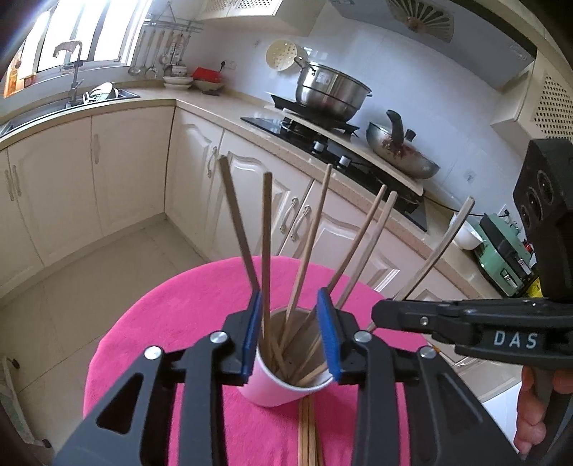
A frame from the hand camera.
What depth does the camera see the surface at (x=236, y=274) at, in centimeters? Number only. 32.6
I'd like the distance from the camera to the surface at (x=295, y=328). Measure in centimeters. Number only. 18.8
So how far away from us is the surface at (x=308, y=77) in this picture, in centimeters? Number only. 64.4
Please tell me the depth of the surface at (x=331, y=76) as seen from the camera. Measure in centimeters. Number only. 60.4
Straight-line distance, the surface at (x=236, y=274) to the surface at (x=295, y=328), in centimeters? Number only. 16.5
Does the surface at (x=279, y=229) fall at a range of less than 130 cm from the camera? yes
